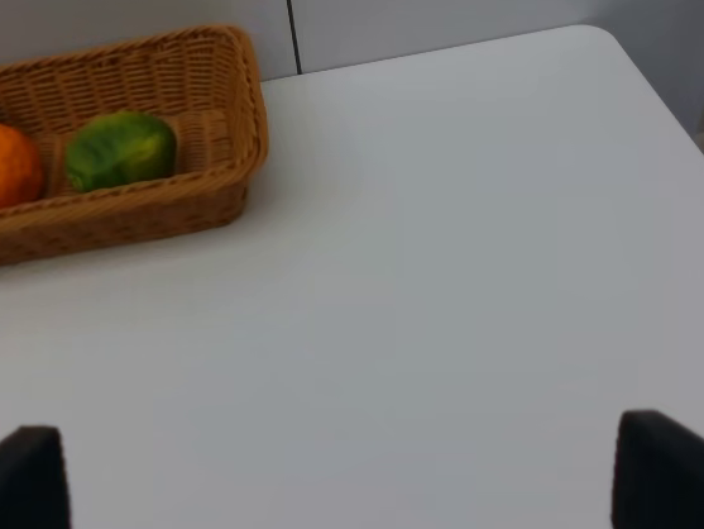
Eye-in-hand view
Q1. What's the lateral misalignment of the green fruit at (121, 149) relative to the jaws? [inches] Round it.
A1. 5 inches to the left

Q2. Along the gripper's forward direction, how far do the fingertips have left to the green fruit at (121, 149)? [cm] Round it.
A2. 42 centimetres

